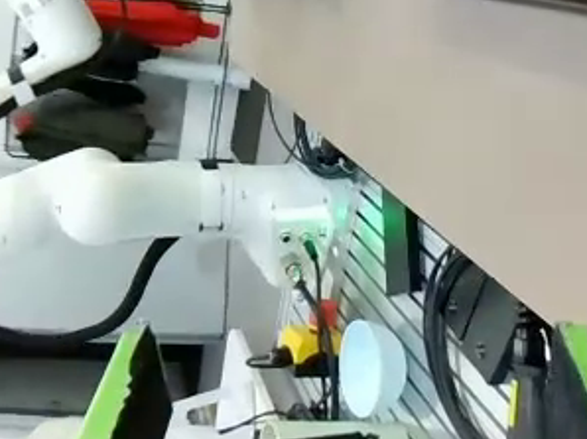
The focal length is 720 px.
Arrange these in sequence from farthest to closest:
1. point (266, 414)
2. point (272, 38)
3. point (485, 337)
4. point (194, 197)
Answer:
point (266, 414), point (194, 197), point (272, 38), point (485, 337)

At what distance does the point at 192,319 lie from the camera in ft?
15.53

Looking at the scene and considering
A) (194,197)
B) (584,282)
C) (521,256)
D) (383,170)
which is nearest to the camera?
(584,282)

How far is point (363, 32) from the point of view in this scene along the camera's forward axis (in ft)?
1.99

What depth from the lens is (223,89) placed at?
14.773 feet

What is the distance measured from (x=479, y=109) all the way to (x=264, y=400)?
0.81 meters

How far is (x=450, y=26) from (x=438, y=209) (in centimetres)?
12.6

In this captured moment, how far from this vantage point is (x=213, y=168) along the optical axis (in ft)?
3.27

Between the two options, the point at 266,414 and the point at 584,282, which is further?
the point at 266,414

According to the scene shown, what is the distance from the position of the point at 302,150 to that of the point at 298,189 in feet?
0.26

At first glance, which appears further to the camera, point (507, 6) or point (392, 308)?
point (392, 308)

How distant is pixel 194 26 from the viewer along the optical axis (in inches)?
162.87

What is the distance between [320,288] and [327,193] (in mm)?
137

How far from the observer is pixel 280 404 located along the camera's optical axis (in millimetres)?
1159

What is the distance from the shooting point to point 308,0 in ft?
2.47

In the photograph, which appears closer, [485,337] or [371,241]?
[485,337]

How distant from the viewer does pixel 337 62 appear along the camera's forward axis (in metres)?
0.66

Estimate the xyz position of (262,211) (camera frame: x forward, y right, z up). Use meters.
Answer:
(0.993, -0.043, 0.010)

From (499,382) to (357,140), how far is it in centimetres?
25.6

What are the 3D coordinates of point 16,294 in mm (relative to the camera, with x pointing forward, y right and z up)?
(4462, -1818, -520)

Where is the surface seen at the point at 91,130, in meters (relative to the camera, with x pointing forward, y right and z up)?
(4.144, -1.214, 0.510)

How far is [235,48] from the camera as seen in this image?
1.07 meters

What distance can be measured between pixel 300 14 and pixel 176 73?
3652 mm
